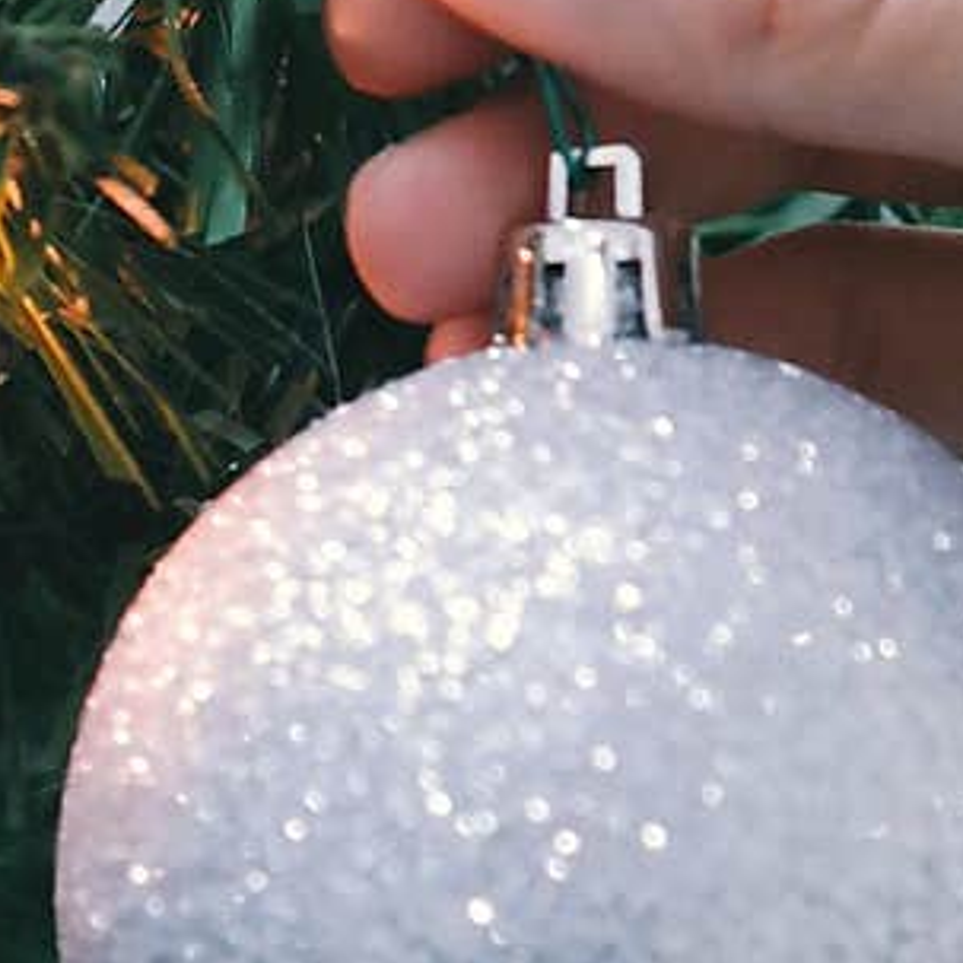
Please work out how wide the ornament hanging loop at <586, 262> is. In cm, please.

About 0.9 cm.

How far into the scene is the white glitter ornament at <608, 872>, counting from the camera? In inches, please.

It's 8.5 in away.

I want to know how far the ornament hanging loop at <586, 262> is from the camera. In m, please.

0.246 m, roughly.

